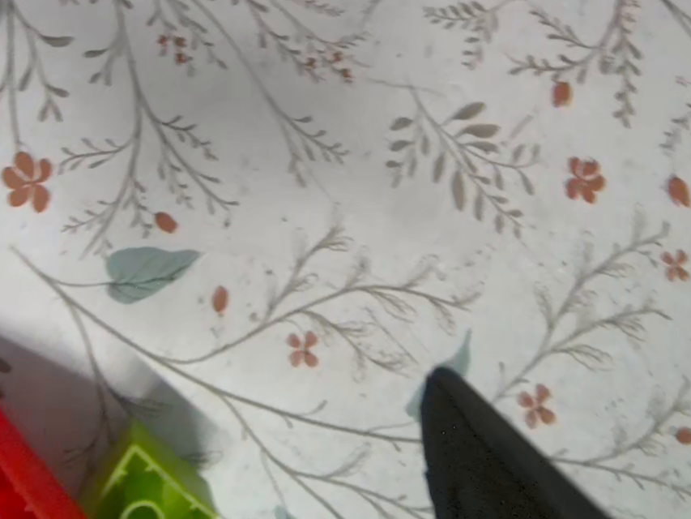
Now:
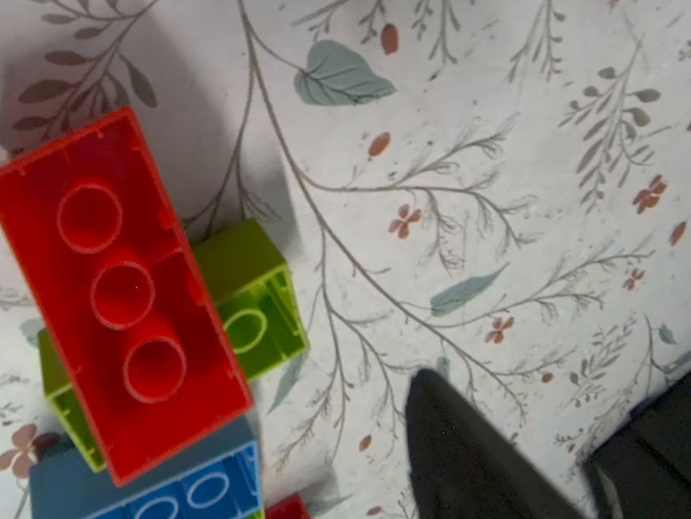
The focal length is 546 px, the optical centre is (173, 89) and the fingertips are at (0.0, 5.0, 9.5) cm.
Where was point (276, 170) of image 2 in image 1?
[140, 368]
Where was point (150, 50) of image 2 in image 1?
out of view
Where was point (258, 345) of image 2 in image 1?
out of view
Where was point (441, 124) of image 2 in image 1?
[267, 252]
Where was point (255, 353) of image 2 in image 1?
out of view
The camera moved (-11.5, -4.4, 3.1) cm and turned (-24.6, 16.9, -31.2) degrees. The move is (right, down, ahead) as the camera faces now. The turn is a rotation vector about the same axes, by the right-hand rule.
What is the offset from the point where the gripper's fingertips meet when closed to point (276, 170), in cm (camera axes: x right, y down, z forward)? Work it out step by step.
Same point in image 1: (140, 368)
Lens distortion: small
Without the rotation = (140, 368) rotated by (24.6, -16.9, 31.2) degrees = (-92, 35)
Shift in x = -92 - 276 = -368 px
Pixels from centre = -92 - 173 = -265 px
Depth = (focal length × move right - pixels from centre × move ahead) / shift = (546 × (-11.5) - (-265) × 3.1) / (-368) = (-6279 - (-821.5)) / (-368) = -5457.5 / (-368) = 14.8 cm
Right of the camera = (x - centre x) × depth / focal length = (276 - 173) × 14.8 / 546 = 2.8 cm
Down from the camera = (y - centre y) × depth / focal length = (170 - 89) × 14.8 / 546 = 2.2 cm
Offset = (right, down, depth) - fingertips = (2.8, 2.2, 14.8) - (0.0, 5.0, 9.5) = (2.8, -2.8, 5.3) cm
If I closed now, would that point be between the fingertips? no
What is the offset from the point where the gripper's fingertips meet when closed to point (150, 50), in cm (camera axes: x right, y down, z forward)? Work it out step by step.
Same point in image 1: out of view, so can't triangulate
Estimated depth ≈ 12.6 cm
Right of the camera = (x - centre x) × depth / focal length = (150 - 173) × 12.6 / 546 = -0.5 cm
Down from the camera = (y - centre y) × depth / focal length = (50 - 89) × 12.6 / 546 = -0.9 cm
Offset = (right, down, depth) - fingertips = (-0.5, -0.9, 12.6) - (0.0, 5.0, 9.5) = (-0.5, -5.9, 3.1) cm
If I closed now, would that point be between the fingertips? no
